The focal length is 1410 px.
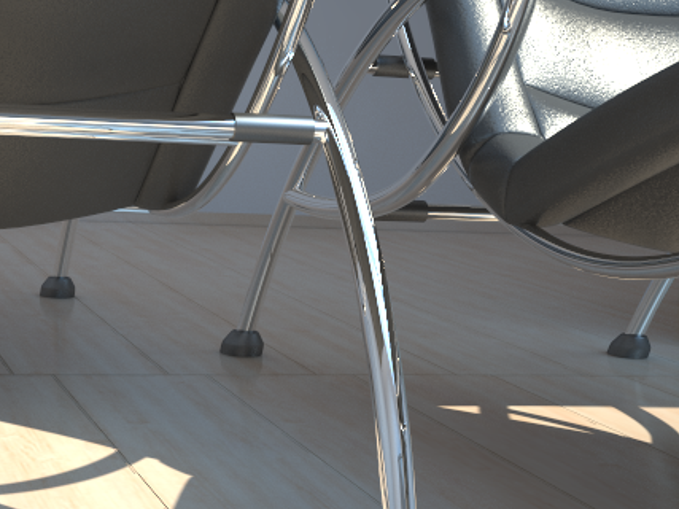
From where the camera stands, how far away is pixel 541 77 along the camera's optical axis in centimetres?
186

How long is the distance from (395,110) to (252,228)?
2.16ft

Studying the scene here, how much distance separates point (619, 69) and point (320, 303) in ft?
4.24

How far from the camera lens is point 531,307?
3286mm

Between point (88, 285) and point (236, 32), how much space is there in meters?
1.59

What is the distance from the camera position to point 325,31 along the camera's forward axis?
15.5ft

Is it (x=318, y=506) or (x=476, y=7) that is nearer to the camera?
(x=318, y=506)

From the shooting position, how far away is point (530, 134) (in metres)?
1.77

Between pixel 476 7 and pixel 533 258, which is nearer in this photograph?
pixel 476 7

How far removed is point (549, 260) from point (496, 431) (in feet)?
7.58

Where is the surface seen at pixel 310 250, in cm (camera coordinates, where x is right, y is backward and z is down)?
(-8, -411, -1)

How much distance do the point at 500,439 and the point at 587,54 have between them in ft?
1.76

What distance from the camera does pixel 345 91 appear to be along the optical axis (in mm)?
2036

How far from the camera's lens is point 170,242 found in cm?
406

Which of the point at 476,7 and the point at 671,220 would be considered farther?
the point at 476,7

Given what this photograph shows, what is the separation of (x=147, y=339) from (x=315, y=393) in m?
0.45

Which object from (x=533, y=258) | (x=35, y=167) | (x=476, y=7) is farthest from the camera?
(x=533, y=258)

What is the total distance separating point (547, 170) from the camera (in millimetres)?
1591

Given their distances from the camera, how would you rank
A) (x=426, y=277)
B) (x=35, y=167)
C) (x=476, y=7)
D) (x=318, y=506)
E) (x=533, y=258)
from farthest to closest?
(x=533, y=258)
(x=426, y=277)
(x=476, y=7)
(x=35, y=167)
(x=318, y=506)

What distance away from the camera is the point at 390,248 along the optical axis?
14.1ft

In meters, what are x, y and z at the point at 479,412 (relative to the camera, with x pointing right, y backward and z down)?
(0.20, -2.16, 0.23)

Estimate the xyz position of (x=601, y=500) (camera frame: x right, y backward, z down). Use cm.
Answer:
(30, -174, 29)

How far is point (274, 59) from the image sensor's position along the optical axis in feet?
4.91
